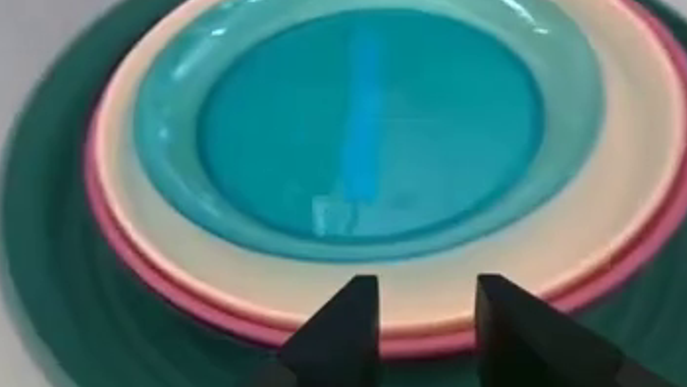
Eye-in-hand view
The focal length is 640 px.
Am I right that the teal plate near column 360, row 124 is closer to the camera than the spot at pixel column 222, row 242, or not? Reply YES or NO.
Answer:
NO
hey which is further back, the spot at pixel column 165, row 185 or the spot at pixel column 50, row 57
Tell me briefly.
Answer:
It would be the spot at pixel column 50, row 57.
How far is the spot at pixel column 222, row 242 from the teal plate near column 360, row 124 in millimeters? Tell me briefly.
Answer:
The distance is about 68mm.
What is the Euclidean distance between the spot at pixel column 165, row 185 and the spot at pixel column 322, row 262 in millimeters? Tell me briefly.
Answer:
Straight line: 58mm.
At what distance from the camera does the spot at pixel column 322, row 262 appear in millimeters? Tell me briefly.
Answer:
Its depth is about 169mm.
Estimate the camera's range to the spot at pixel column 171, row 101. Measure in millimeters. Tell me briefly.
Answer:
Around 220mm.
